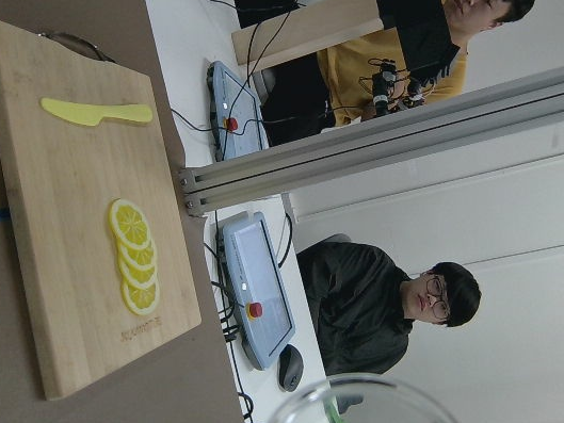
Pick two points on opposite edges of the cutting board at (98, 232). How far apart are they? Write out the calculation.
Real span ~ 32.5 cm
Edge pixels: (63, 46), (124, 363)
Span in the image = sqrt((124 - 63)**2 + (363 - 46)**2) = 323 px
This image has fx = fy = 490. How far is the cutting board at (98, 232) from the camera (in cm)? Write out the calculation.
Depth = focal length * real span / span in the image = 490 * 32.5 / 323 = 49.3 cm
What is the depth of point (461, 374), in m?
2.51
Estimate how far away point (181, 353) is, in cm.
60.0
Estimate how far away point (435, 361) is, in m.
2.54
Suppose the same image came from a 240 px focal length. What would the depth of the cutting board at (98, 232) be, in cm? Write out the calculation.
Depth = focal length * real span / span in the image = 240 * 32.5 / 323 = 24.1 cm
